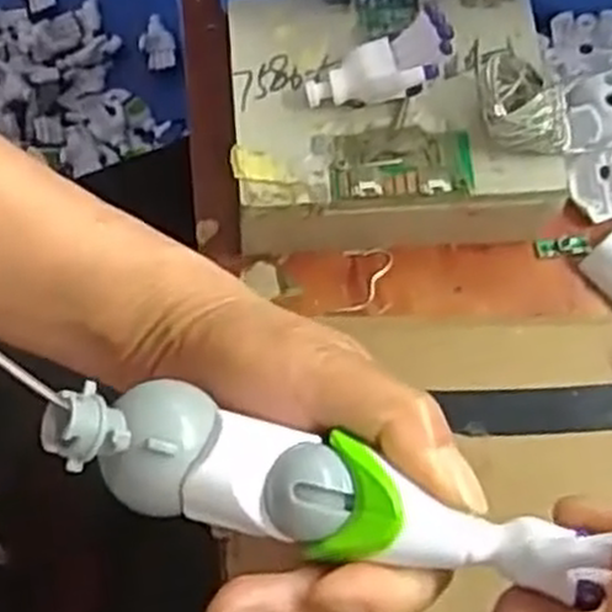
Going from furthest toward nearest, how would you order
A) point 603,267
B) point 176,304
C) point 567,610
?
point 603,267 → point 176,304 → point 567,610

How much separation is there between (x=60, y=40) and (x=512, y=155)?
1.621 feet

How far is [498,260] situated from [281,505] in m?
0.18

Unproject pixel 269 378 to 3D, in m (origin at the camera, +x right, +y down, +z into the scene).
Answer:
(-0.011, 0.020, 0.265)

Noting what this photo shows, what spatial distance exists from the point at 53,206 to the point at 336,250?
0.13m

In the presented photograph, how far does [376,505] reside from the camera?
243 mm

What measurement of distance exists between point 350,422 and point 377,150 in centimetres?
11.9

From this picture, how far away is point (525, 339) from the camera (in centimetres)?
36.4

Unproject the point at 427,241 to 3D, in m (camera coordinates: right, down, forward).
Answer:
(0.050, -0.027, 0.380)

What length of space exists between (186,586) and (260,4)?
0.57 m

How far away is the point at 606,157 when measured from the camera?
0.38 m

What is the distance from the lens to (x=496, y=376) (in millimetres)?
359

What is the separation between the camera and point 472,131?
339mm

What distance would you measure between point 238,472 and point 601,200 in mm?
214

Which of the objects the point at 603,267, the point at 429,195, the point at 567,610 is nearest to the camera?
the point at 567,610

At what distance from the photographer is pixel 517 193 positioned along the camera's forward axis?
0.34m

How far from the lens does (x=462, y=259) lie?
0.38m

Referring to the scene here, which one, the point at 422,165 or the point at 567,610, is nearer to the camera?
the point at 567,610

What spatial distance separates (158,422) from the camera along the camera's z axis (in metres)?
0.25

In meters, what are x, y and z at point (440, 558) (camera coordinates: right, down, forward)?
(0.034, 0.063, 0.244)

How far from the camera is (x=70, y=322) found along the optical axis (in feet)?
0.96

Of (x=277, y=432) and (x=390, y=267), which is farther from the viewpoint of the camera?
(x=390, y=267)
